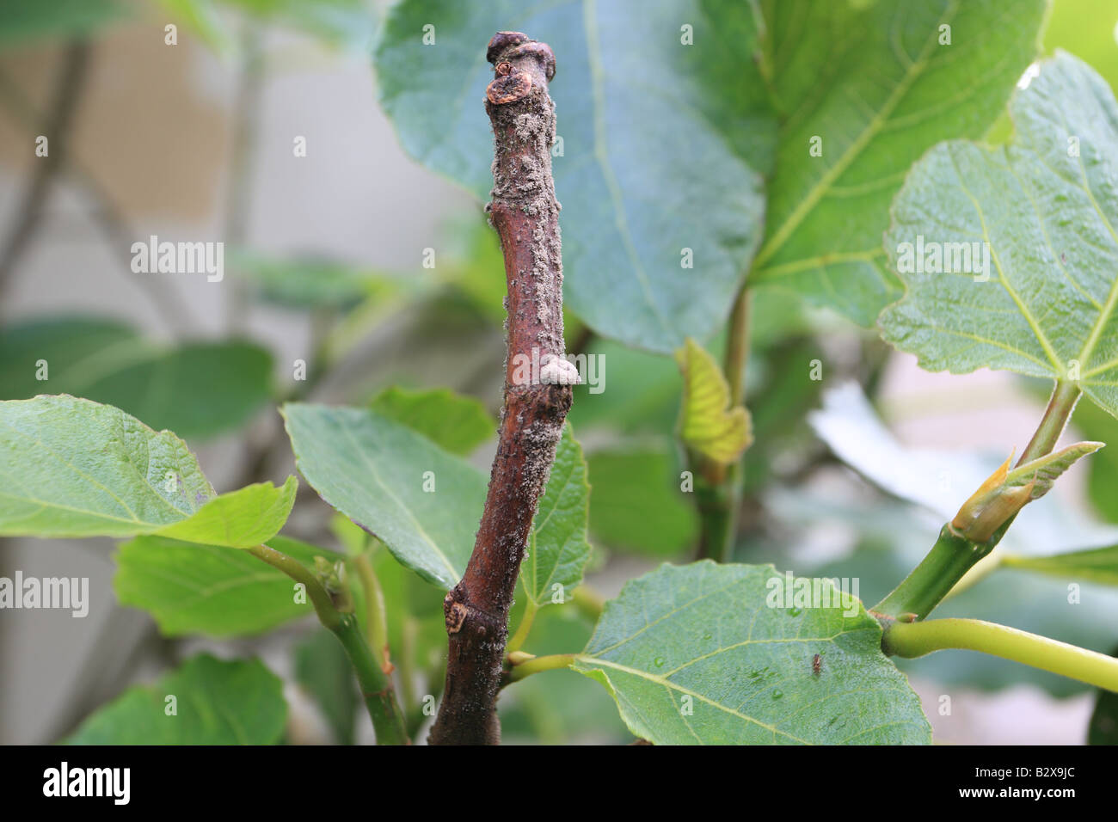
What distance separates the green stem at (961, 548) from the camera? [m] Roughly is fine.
The depth is 0.27 m.
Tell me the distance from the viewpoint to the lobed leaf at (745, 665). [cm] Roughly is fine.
Close to 26 cm.
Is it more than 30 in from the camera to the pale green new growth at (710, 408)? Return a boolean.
False
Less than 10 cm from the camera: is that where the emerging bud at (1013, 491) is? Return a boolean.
False
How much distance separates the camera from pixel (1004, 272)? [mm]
It's about 290 mm away.
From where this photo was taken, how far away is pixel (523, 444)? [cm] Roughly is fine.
Roughly 24 cm from the viewpoint.
